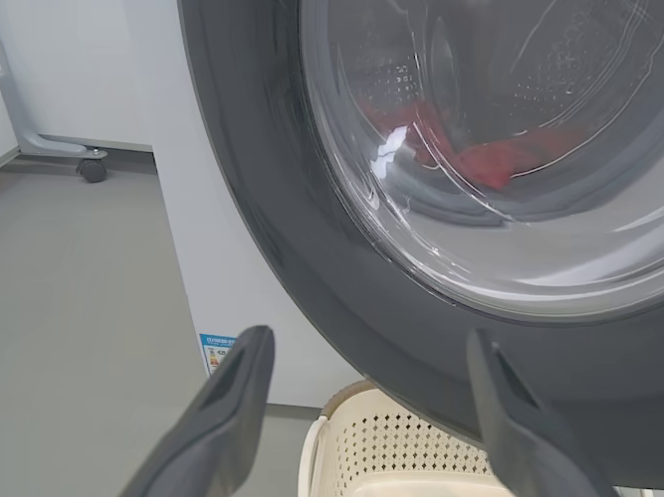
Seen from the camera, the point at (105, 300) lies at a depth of 83.8 cm.
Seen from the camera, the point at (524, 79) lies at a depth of 42.4 cm.
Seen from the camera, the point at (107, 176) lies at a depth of 125.8 cm.
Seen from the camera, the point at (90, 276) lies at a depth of 89.8 cm.
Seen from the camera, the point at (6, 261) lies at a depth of 93.6 cm.
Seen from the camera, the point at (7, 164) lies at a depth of 126.2 cm.
